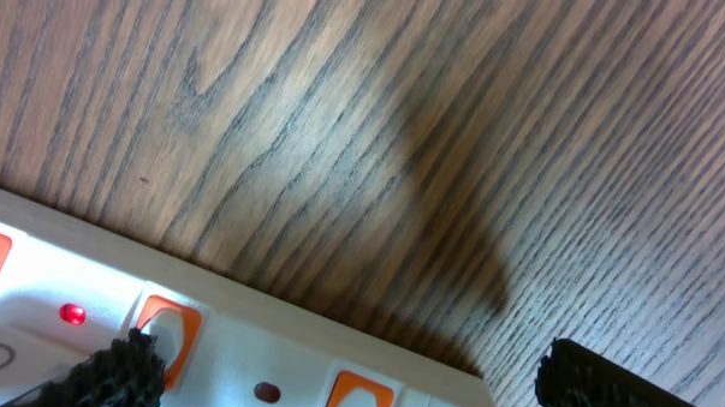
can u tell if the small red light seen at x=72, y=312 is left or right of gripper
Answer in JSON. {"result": "left"}
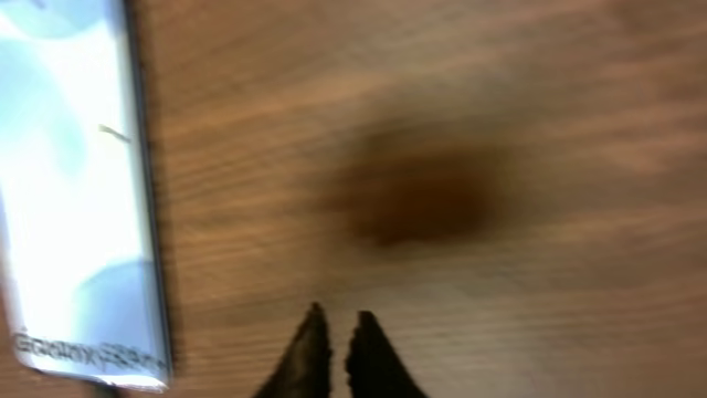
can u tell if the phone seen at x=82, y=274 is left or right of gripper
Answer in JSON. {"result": "left"}
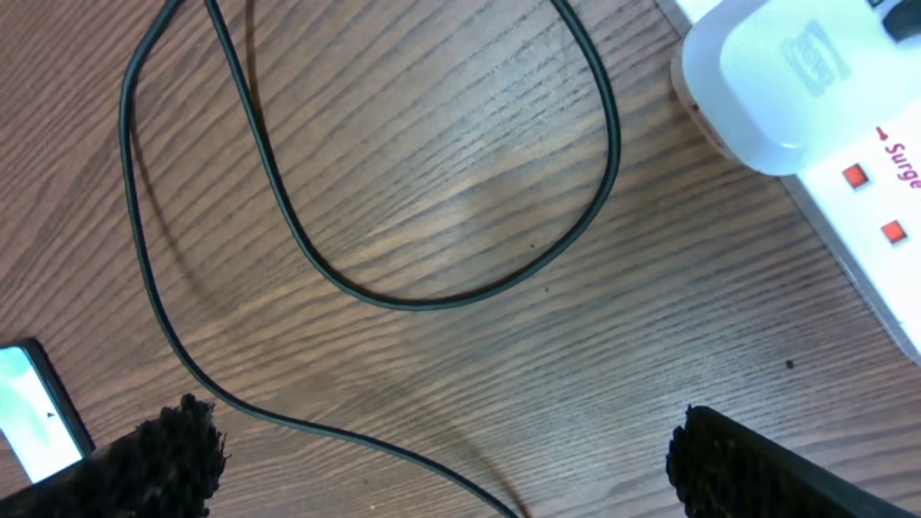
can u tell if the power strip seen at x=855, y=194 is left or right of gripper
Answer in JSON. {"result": "right"}
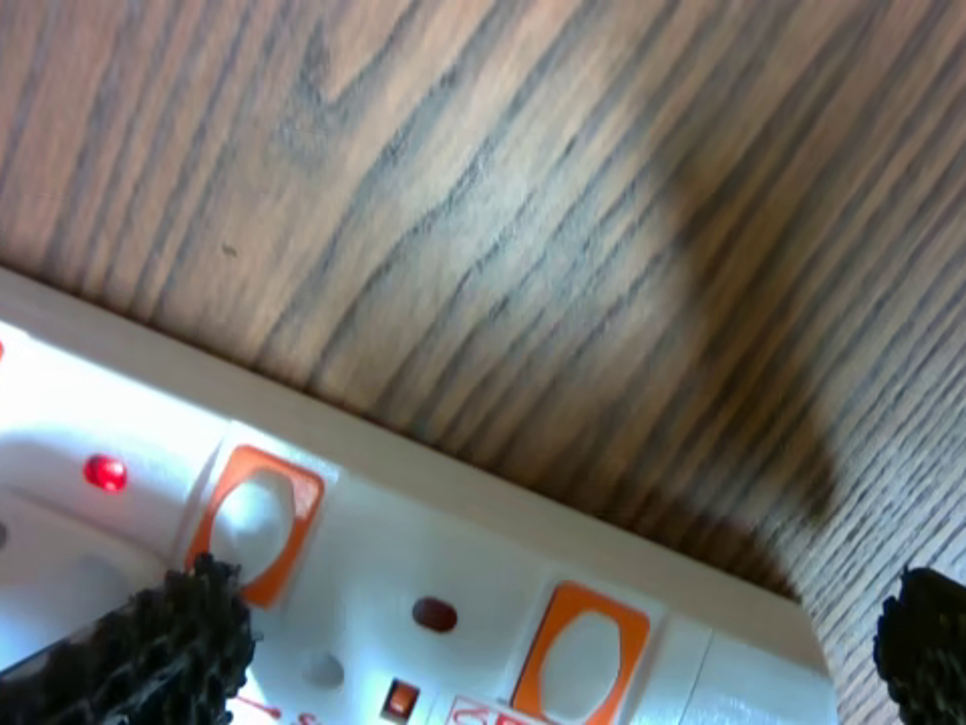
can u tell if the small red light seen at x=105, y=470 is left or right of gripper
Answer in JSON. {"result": "left"}
